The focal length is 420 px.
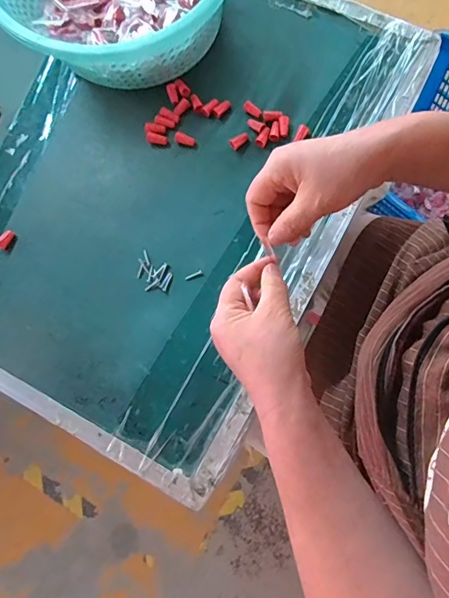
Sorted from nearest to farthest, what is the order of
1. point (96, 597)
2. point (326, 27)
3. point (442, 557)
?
point (442, 557) < point (326, 27) < point (96, 597)

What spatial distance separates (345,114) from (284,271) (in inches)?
8.09

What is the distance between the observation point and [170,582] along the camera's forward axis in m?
1.144

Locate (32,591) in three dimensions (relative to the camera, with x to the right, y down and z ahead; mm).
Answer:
(-472, 739, 1183)

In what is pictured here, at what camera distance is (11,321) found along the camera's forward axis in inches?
20.58

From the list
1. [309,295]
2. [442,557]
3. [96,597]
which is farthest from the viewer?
[96,597]

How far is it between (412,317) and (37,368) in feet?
1.319

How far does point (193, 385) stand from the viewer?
0.455 meters

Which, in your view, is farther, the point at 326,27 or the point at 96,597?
the point at 96,597

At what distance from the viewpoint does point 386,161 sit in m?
0.294

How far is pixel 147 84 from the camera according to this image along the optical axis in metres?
0.515

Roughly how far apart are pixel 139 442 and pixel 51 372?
0.126 meters

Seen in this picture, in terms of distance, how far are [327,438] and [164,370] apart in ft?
0.690

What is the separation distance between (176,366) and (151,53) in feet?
1.115

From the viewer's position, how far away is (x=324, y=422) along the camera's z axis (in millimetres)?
318

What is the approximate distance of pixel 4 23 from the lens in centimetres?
46.0

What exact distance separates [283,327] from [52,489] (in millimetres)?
1178

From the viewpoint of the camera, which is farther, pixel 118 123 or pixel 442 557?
pixel 118 123

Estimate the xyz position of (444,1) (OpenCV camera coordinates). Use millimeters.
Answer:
(736, -997, 1295)

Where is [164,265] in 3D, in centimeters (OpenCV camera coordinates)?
(-6.3, -3.9, 49.0)

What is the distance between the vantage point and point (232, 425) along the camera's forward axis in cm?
44.7

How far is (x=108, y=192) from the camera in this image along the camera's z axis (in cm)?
53.9

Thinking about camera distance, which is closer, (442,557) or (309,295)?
(442,557)
